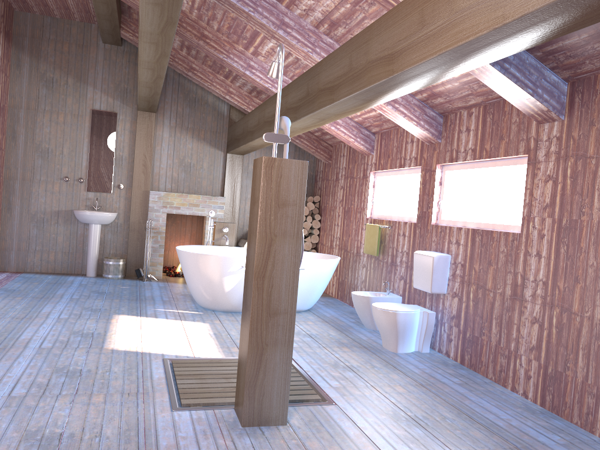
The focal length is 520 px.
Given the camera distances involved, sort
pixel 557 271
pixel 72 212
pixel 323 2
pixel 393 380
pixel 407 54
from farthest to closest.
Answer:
pixel 72 212 → pixel 323 2 → pixel 393 380 → pixel 557 271 → pixel 407 54

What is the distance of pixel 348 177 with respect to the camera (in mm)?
7196

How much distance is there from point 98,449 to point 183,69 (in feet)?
19.0

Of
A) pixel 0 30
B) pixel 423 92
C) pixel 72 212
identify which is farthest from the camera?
pixel 72 212

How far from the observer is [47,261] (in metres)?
7.48

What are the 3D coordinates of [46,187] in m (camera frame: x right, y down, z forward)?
(-3.62, -0.54, 7.43)

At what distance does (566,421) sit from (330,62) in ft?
9.53

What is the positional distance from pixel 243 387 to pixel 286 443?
381 millimetres

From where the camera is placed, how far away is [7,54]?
7039 millimetres

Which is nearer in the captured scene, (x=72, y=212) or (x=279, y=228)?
(x=279, y=228)

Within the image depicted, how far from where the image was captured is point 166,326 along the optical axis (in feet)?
16.1

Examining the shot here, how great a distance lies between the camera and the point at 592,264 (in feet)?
10.6

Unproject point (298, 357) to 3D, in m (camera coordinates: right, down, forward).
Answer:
(-0.01, 1.08, 4.26)

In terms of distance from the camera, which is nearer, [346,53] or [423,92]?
[346,53]

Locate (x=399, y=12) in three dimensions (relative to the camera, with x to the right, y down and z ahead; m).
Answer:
(0.54, -1.16, 2.84)

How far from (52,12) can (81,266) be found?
3578mm

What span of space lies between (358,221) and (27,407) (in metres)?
4.63

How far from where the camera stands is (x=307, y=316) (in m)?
5.89

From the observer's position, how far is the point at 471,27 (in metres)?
2.19

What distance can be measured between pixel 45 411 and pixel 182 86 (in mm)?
5983

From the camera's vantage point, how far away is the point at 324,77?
3.95m

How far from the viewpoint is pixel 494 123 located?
4225 mm

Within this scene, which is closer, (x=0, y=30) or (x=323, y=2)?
(x=323, y=2)
